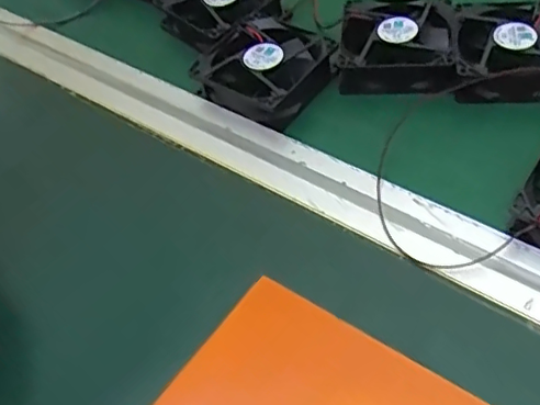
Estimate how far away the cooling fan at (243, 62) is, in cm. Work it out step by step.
Endpoints: (212, 45), (319, 93)
Real size ≈ 8.3 cm
Apparent size = √((319 − 212)² + (93 − 45)²) = 117 px
Focal length ≈ 640 px
Distance = focal length × real size / apparent size = 640 × 8.3 / 117 = 45.4 cm
